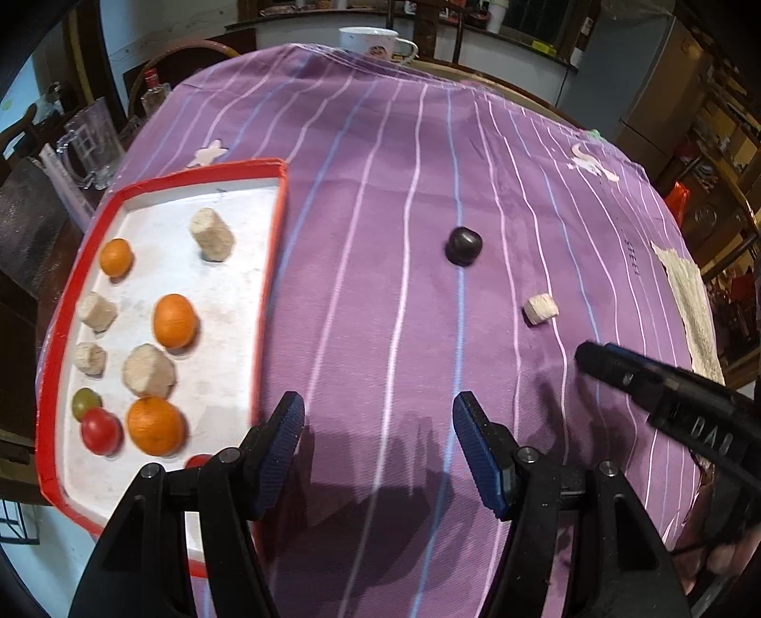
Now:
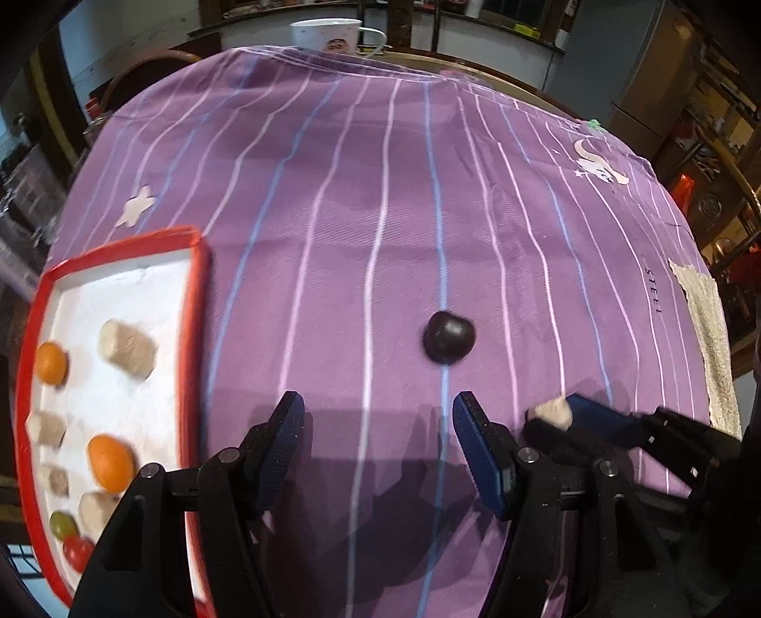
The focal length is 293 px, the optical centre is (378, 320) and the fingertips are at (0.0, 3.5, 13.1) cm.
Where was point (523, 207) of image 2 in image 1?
[521, 182]
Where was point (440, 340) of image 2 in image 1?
[458, 244]
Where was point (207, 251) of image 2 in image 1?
[286, 182]
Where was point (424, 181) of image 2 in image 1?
[446, 156]
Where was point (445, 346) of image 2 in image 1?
[462, 247]
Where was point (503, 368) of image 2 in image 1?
[504, 276]
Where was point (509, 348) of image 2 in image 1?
[507, 265]
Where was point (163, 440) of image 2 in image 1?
[232, 306]
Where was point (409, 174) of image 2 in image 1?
[435, 150]
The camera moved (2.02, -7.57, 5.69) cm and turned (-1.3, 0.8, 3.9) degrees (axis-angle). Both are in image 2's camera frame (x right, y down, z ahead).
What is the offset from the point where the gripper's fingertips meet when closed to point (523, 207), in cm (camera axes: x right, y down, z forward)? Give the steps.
In image 1: (521, 182)
Lens distortion: too large to triangulate
Depth by eye ~ 22.2 cm
Right of the camera ~ 12.8 cm
Down from the camera ~ -10.0 cm
From the fingertips = (right, down, depth) - fingertips = (12.8, -10.0, 22.2) - (0.0, 3.5, 13.1) = (12.8, -13.5, 9.1) cm
Between the fingers? no
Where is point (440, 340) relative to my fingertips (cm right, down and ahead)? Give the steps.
In image 1: (458, 244)
Lens distortion: small
Corrected for the turn = (458, 244) rotated by (1.3, -0.8, -3.9) degrees = (449, 232)
Shift in y = 232 - 340 = -108 px
Pixels from centre = 232 - 320 = -88 px
Depth = (focal length * move down - pixels from centre * move ahead) / shift = (293 * (-7.57) - (-88) * 5.69) / (-108) = (-2218.01 - (-500.72)) / (-108) = -1717.29 / (-108) = 15.9 cm
Right of the camera = (x - centre x) * depth / focal length = (440 - 378) * 15.9 / 293 = 3.4 cm
Down from the camera = (y - centre y) * depth / focal length = (340 - 320) * 15.9 / 293 = 1.1 cm
From the fingertips = (right, down, depth) - fingertips = (3.4, 1.1, 15.9) - (0.0, 3.5, 13.1) = (3.4, -2.4, 2.8) cm
Between the fingers? no
